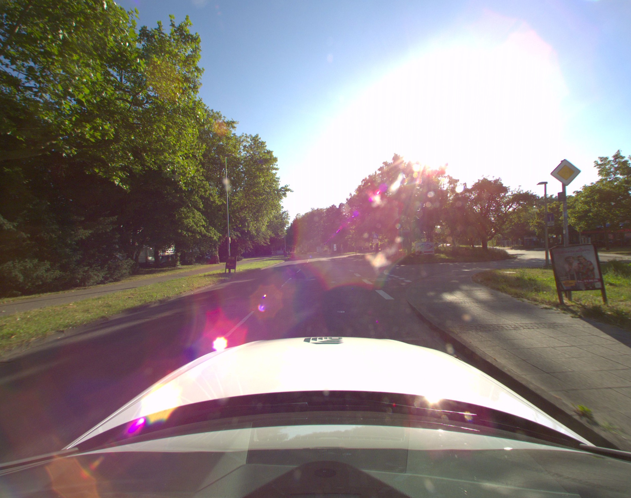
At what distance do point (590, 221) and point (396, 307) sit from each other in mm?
34046

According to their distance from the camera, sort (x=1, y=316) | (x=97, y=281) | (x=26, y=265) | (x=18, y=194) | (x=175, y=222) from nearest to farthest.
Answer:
(x=1, y=316), (x=26, y=265), (x=18, y=194), (x=97, y=281), (x=175, y=222)

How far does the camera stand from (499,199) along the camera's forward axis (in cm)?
2723

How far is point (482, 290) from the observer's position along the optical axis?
23.2 feet

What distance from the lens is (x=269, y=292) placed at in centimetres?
889

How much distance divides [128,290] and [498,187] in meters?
34.5

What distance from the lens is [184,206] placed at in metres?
18.4

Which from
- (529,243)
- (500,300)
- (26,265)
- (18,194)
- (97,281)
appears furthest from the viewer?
(529,243)

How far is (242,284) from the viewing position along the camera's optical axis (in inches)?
472

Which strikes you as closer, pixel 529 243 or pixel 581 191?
pixel 581 191

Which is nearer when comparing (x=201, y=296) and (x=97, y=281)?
(x=201, y=296)

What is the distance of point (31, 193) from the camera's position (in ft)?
37.1

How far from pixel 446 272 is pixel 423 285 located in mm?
4538

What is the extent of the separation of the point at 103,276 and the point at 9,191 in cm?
535

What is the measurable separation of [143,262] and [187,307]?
2430 centimetres

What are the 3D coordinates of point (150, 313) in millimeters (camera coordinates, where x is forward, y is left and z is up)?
(6634, 4749, -1838)

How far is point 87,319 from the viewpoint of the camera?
230 inches

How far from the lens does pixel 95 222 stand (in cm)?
1414

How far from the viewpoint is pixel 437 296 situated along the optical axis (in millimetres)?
6935

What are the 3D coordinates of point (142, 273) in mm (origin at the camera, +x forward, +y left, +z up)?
(21029, 15827, -2300)

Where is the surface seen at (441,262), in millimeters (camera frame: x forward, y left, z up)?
(21720, -11214, -1326)

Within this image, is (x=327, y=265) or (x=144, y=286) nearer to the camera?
(x=144, y=286)

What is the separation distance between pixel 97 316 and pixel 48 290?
26.8ft
